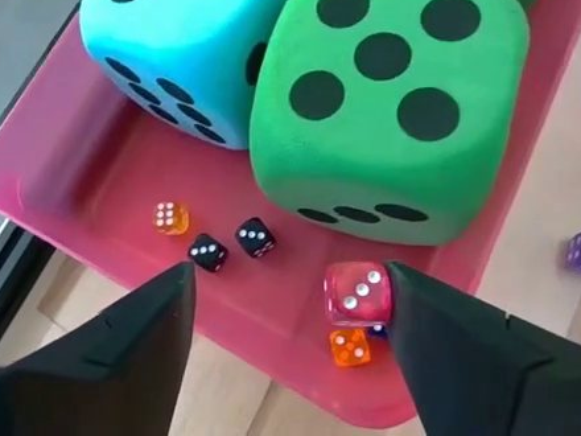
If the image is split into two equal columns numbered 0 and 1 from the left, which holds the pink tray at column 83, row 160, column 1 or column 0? Column 0
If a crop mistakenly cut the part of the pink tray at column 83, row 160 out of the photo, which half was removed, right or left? Left
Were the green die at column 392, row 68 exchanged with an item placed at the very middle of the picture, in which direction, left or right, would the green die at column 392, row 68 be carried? Left
